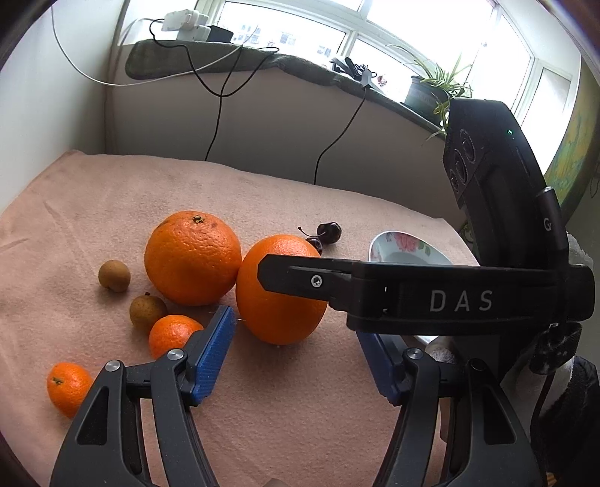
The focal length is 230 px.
If you stretched a string from the spot at 363,391 straight to the spot at 281,191, how long would it be? (Unit: centimetres) Number only.
26.3
depth from camera for the spot at 257,296
(Unit: centimetres) Number only.
13.3
From this vantage point, how far off is the spot at 363,391? (Unit: centimetres) Number only.
14.8
Work out how far the spot at 191,131 is from the camera's viewpoint. (Unit: centimetres) Number only.
38.2
What depth does the camera see the spot at 212,84 at? (Unit: centimetres) Number only.
32.8
